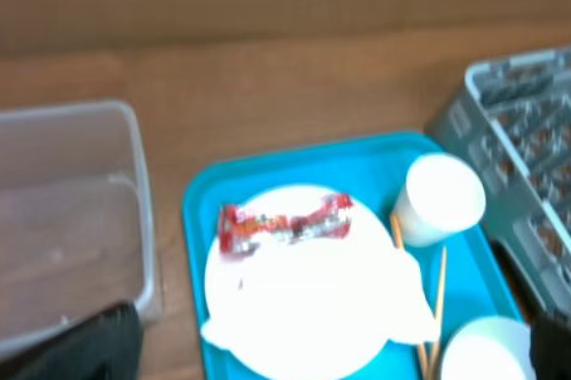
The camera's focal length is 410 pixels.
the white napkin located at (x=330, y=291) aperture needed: 0.09 m
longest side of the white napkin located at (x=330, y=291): 0.18 m
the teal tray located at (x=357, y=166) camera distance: 0.48 m
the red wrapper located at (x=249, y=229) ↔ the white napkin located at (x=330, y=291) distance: 0.09 m
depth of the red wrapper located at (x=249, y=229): 0.37 m
